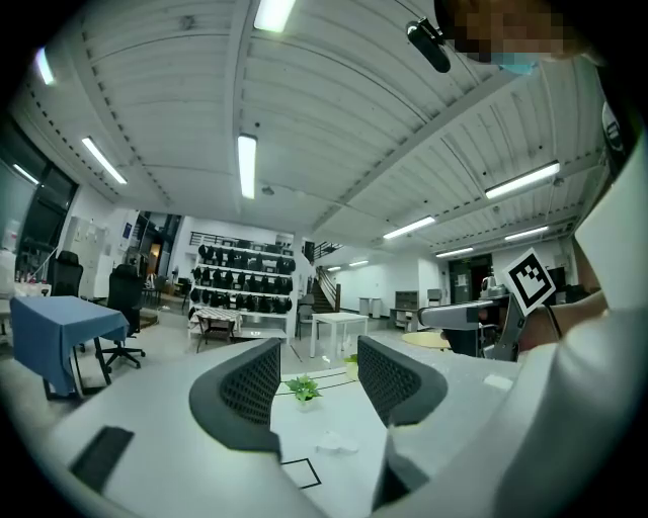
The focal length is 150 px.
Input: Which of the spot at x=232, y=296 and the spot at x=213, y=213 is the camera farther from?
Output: The spot at x=213, y=213 is farther.
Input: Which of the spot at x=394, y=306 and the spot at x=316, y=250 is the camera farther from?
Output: The spot at x=316, y=250 is farther.
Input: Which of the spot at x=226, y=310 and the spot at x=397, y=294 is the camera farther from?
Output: The spot at x=397, y=294 is farther.
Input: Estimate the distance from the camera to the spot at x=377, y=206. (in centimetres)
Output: Approximately 296 centimeters.
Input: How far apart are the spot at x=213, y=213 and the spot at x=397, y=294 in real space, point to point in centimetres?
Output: I'd say 595 centimeters.
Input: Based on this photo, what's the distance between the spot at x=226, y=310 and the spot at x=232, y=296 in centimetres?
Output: Approximately 29 centimeters.
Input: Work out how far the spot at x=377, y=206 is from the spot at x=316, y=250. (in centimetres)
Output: I get 362 centimeters.
